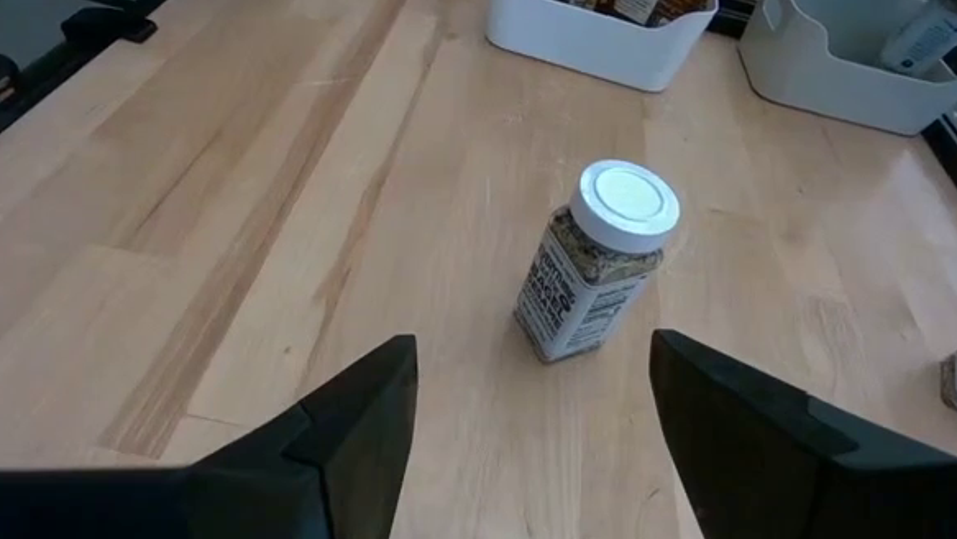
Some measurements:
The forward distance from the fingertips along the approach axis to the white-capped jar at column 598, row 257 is 0.120 meters.
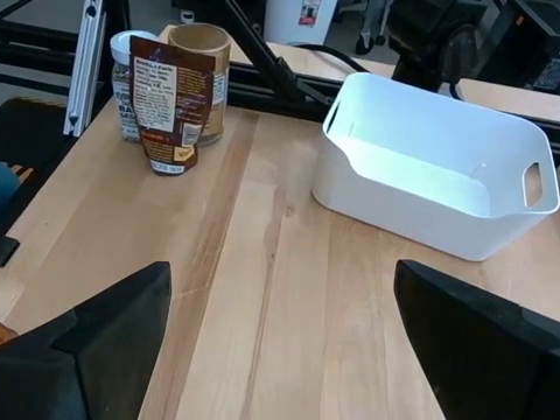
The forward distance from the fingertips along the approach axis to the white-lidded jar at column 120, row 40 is 0.272 meters.
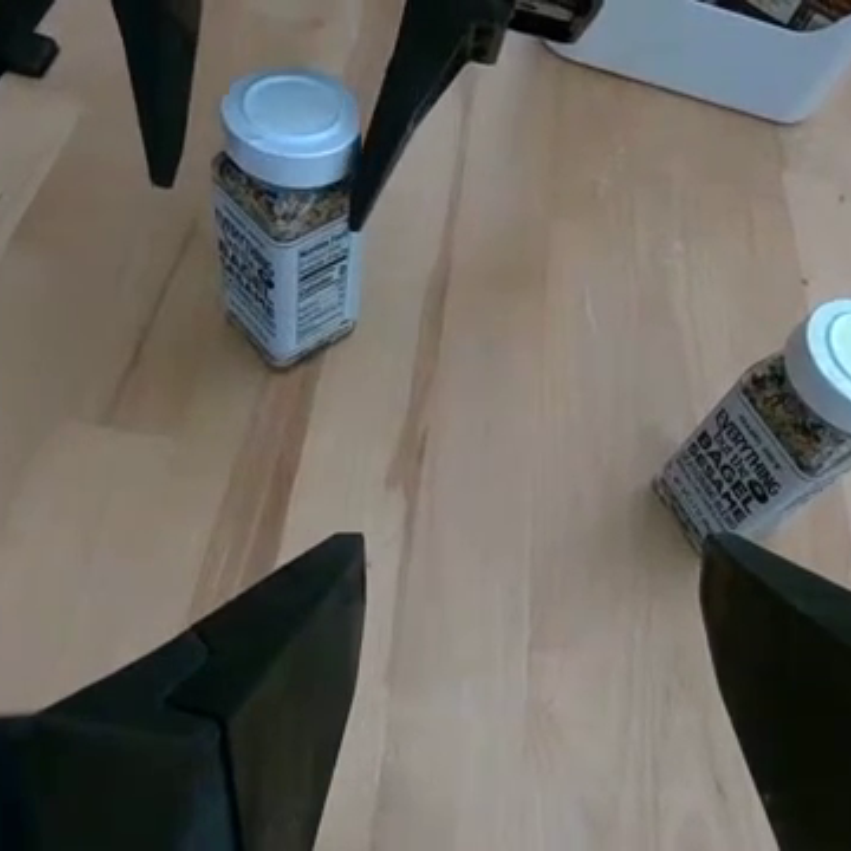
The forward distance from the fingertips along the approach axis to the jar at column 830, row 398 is 0.120 meters.
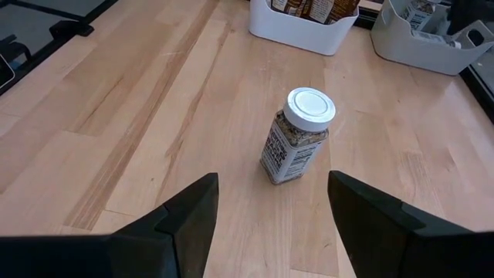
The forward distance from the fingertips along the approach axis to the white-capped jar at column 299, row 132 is 0.116 meters.
